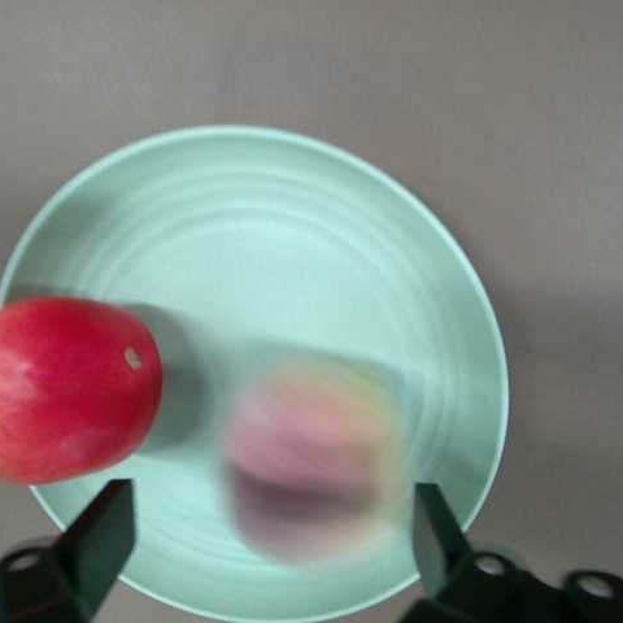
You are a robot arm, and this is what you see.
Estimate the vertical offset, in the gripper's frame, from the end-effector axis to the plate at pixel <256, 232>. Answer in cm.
Go 8.8 centimeters up.
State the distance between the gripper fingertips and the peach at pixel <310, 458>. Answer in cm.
That's about 6.2 centimeters.
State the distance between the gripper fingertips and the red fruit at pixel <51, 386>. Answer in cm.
That's about 8.4 centimeters.
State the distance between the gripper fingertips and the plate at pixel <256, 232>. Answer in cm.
That's about 11.0 centimeters.
